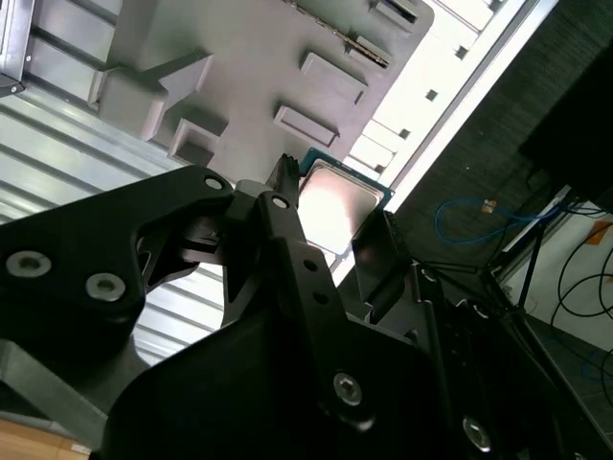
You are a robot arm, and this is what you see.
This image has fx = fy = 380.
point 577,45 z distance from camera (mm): 1067
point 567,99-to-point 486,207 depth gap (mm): 197
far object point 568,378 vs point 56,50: point 568,378
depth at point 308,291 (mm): 80
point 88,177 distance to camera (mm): 371
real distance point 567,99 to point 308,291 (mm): 1386
